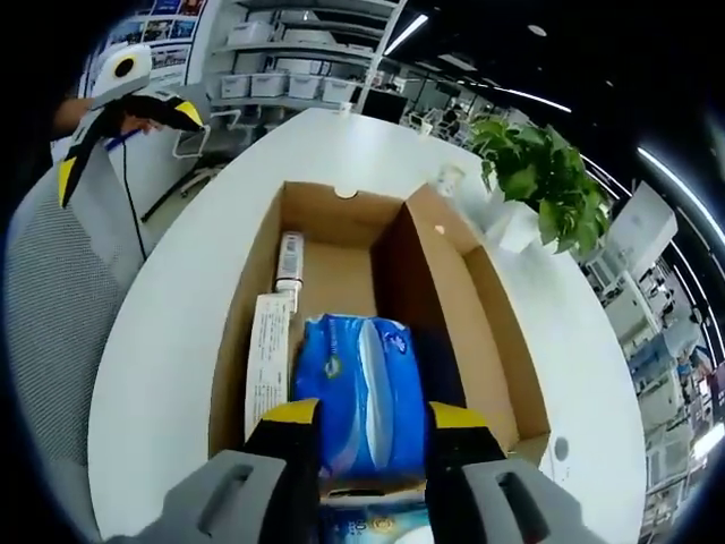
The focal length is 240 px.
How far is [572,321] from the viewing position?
424 millimetres

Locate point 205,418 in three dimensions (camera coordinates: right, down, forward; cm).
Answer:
(-14.6, 11.1, 14.8)

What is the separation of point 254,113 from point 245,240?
267.7 cm

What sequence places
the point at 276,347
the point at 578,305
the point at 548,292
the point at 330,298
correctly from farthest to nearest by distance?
the point at 578,305 > the point at 548,292 > the point at 330,298 > the point at 276,347

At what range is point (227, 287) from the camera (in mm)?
237

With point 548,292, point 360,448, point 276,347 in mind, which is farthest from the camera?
point 548,292

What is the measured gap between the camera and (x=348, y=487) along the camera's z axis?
0.100 metres

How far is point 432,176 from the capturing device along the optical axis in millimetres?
669

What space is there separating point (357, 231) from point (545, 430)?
13.50 inches

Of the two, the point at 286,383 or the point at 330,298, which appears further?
the point at 330,298

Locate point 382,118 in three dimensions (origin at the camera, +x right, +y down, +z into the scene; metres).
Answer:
(0.090, -1.811, 2.033)

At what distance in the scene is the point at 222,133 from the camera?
1418 mm

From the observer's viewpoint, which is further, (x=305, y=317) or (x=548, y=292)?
(x=548, y=292)

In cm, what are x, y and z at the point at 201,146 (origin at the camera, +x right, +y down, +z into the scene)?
(-116.2, -97.4, 107.4)

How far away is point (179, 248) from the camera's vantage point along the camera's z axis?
0.245 m

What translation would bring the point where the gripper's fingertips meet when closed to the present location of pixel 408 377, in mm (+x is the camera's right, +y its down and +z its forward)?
(15, 10, 45)

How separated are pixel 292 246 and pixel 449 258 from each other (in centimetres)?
19.2

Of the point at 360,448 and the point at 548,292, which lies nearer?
the point at 360,448

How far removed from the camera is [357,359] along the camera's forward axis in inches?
6.65

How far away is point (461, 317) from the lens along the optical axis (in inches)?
8.36

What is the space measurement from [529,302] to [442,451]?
17.16 inches

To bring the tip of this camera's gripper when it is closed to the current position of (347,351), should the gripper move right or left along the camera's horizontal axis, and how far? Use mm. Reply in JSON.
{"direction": "left", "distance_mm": 31}

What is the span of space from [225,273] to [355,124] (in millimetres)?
1027

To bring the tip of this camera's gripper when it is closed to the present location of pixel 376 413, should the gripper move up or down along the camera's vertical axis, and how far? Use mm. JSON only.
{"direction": "down", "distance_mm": 26}

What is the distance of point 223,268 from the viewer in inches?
9.88

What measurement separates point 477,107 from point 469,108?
23.3 cm

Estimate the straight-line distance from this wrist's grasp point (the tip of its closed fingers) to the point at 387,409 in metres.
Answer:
0.035
